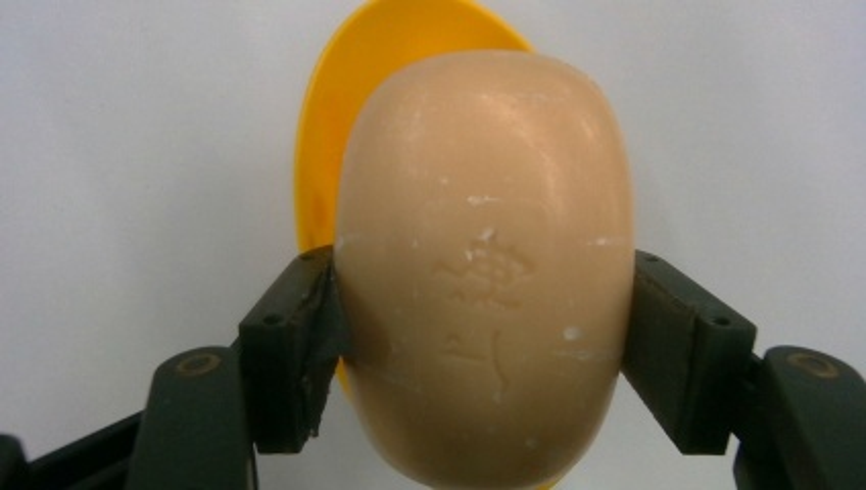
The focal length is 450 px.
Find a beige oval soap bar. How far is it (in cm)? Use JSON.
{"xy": [485, 243], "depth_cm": 7.5}
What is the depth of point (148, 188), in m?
0.150
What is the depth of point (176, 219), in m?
0.151
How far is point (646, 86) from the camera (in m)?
0.160
